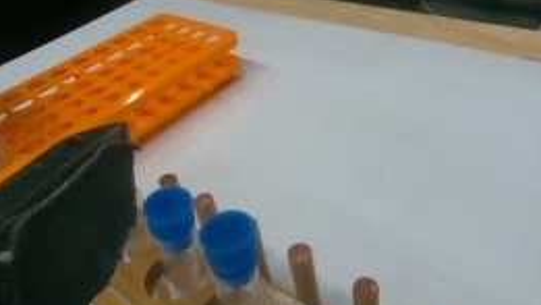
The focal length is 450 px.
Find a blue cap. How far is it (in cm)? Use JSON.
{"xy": [229, 245], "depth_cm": 12.7}
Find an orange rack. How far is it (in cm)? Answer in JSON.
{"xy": [148, 73], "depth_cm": 38.7}
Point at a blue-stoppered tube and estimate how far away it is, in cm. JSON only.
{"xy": [168, 206], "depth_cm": 14.8}
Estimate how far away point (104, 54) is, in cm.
42.7
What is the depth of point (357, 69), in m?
0.434
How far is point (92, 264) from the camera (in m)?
0.074
